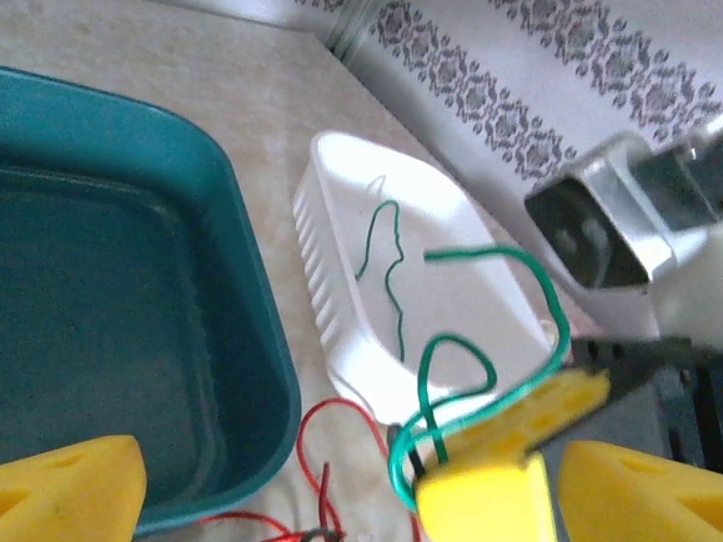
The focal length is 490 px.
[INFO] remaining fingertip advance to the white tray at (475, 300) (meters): 0.294
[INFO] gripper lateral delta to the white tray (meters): 0.104 right
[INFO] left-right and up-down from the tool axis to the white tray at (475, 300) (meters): 0.104 right, then 0.119 down
